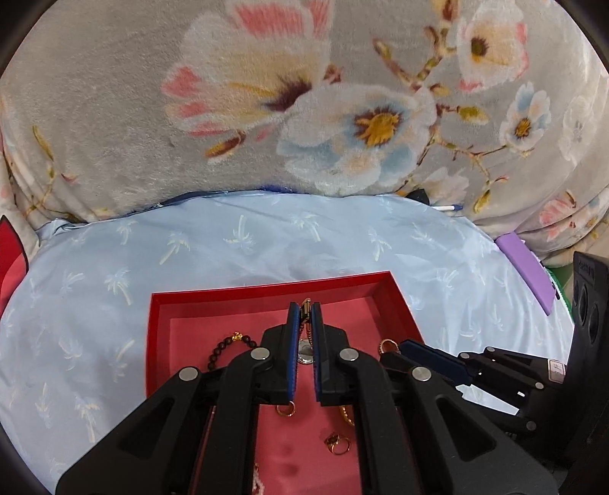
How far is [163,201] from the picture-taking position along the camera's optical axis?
31.1cm

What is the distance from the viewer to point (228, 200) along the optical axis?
12.39 inches

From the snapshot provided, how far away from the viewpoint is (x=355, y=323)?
0.246m

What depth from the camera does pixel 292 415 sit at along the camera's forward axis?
170 mm

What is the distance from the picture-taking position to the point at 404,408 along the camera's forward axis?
60mm

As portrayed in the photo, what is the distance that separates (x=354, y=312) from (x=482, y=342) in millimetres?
214

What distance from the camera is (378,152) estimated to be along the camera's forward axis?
309 mm

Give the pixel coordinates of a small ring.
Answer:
(286, 409)

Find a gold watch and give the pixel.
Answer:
(305, 335)

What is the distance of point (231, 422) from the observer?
47mm

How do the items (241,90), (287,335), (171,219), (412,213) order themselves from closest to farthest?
(287,335)
(241,90)
(171,219)
(412,213)

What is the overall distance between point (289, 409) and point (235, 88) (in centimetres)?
32.1

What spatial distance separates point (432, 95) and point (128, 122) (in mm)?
379

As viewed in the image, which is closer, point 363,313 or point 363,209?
point 363,313

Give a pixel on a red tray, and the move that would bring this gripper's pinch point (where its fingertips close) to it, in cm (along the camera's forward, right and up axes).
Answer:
[267, 291], offset (8.1, -3.5, -0.6)

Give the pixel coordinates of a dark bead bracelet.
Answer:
(227, 342)

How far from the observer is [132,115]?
0.601 feet

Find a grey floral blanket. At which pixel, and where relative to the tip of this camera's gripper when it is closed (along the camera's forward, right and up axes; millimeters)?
[305,114], offset (115, 1, 191)

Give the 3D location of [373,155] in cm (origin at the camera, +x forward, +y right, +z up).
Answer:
(31.4, 10.0, 13.4)

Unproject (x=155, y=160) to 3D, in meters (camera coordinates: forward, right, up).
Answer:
(0.247, -0.197, 0.115)

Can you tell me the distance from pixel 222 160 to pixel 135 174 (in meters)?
0.131

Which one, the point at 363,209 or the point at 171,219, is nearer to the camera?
the point at 171,219
